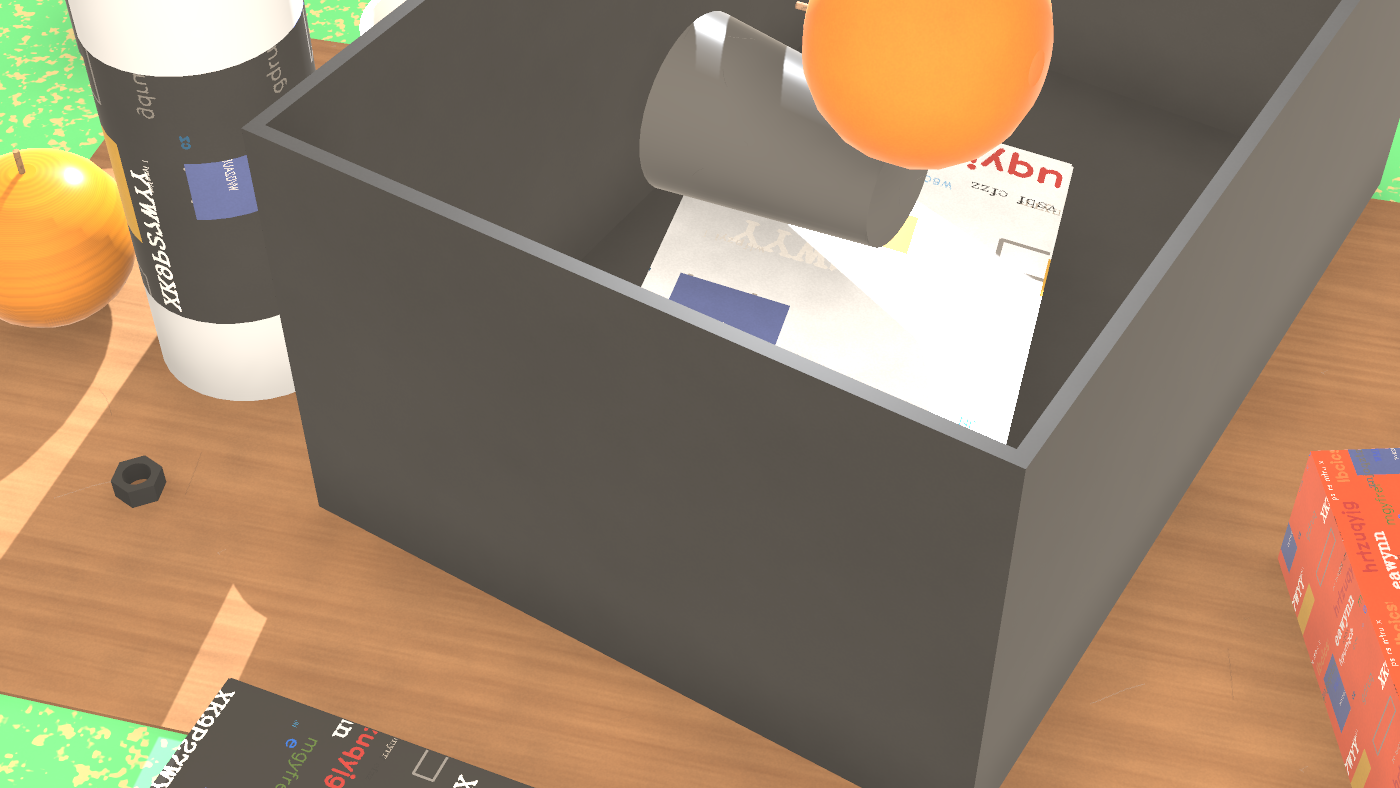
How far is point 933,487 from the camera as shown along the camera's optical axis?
1.742 ft

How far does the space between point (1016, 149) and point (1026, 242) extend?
5.6 centimetres

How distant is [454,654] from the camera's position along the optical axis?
2.228 ft

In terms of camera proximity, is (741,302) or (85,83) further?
(85,83)

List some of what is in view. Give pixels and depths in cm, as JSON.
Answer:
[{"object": "cup", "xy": [763, 139], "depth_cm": 69.9}]

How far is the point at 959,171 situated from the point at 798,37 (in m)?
0.16

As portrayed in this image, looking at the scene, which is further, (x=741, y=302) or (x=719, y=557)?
(x=741, y=302)

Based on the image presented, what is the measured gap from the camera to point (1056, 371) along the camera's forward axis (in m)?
0.77

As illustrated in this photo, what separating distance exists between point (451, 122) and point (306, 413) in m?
0.11

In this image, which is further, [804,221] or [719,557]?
[804,221]

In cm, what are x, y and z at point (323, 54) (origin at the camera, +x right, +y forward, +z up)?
(-17.1, 92.1, 15.5)

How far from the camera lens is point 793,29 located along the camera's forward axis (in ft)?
2.97

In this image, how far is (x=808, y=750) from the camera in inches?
25.40

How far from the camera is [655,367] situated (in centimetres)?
56.5

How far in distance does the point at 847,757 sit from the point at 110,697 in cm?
24.3

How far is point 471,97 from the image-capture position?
0.70m

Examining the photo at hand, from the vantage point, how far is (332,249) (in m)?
0.62

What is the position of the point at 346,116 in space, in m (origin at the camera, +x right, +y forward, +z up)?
(-0.112, 0.641, 0.088)
